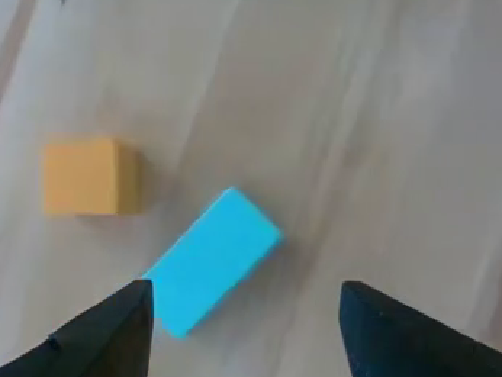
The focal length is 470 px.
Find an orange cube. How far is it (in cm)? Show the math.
Location: (89, 176)
Edge pixels: (92, 137), (92, 215)
Apparent span = 215 - 137 = 78 px
True span: about 3.0 cm
Distance = focal length * true span / apparent span = 470 * 3.0 / 78 = 18.1 cm
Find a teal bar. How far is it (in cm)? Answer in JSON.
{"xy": [209, 260], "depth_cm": 18.5}
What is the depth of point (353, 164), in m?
0.196
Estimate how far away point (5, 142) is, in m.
0.213
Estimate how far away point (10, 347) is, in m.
0.214
